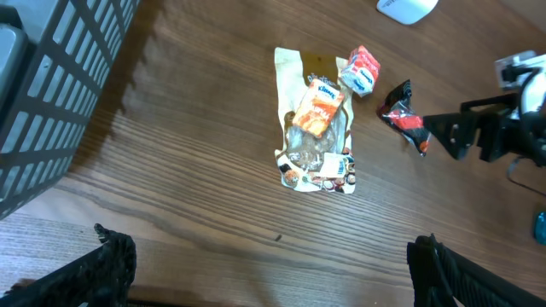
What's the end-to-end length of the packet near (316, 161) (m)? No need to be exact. Maybe 0.22 m.
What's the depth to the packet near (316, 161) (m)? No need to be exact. Its depth is about 0.43 m.
